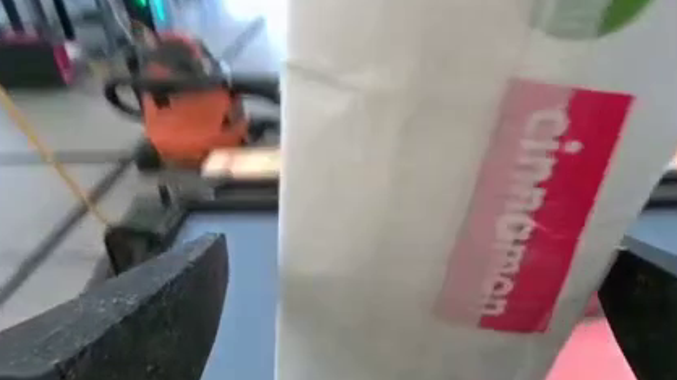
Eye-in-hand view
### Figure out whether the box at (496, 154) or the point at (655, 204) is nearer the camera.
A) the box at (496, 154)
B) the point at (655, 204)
A) the box at (496, 154)

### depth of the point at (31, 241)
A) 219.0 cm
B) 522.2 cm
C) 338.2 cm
A) 219.0 cm

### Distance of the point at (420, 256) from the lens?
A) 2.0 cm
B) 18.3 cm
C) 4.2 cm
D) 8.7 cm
D) 8.7 cm

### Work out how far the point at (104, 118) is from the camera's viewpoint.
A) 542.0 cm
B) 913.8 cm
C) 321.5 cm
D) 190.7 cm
C) 321.5 cm

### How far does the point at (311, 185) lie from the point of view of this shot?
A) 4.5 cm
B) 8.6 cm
B) 8.6 cm

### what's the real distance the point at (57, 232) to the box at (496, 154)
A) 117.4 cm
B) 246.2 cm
B) 246.2 cm

